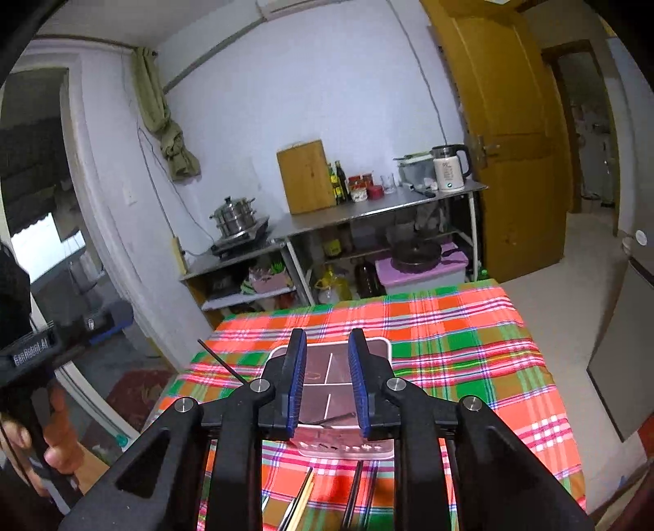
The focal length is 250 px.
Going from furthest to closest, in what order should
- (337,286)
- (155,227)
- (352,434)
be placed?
(337,286)
(155,227)
(352,434)

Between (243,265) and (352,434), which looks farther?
(243,265)

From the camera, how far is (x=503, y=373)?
28.4 cm

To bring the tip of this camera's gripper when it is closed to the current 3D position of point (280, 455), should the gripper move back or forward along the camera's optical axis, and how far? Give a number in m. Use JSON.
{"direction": "forward", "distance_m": 0.167}

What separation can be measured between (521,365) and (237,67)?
2.043 m

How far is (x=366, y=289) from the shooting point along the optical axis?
1770 mm

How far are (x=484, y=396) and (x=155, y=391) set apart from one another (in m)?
2.072

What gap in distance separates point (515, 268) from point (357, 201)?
120.0 centimetres

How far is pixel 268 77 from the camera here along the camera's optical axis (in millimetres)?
1265

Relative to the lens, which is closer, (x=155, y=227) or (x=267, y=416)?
(x=267, y=416)

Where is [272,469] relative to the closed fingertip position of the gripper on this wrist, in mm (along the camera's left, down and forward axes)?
(78, 246, 146)

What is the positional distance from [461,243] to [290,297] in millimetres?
1155

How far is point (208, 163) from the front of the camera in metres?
1.541

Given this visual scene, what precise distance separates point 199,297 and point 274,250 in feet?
2.237

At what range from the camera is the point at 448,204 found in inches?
58.18

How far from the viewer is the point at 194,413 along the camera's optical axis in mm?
60

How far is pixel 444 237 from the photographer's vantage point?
1.494 metres

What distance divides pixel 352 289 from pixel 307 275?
1.460 ft

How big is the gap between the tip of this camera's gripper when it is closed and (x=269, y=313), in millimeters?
575

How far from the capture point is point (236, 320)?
689mm

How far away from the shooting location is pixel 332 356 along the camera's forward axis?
29.5 centimetres

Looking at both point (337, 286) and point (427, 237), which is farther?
point (337, 286)

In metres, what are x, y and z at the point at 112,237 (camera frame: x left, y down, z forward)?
(1.131, -0.192, 0.964)

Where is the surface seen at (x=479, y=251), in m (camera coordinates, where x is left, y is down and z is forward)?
(-0.978, -0.142, 1.383)

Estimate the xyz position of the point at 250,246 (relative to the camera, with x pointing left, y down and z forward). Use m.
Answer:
(0.423, -0.156, 1.368)

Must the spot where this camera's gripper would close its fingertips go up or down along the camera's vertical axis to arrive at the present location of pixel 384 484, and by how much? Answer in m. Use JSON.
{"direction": "down", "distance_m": 0.223}

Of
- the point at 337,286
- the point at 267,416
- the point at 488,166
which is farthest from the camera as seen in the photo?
the point at 337,286
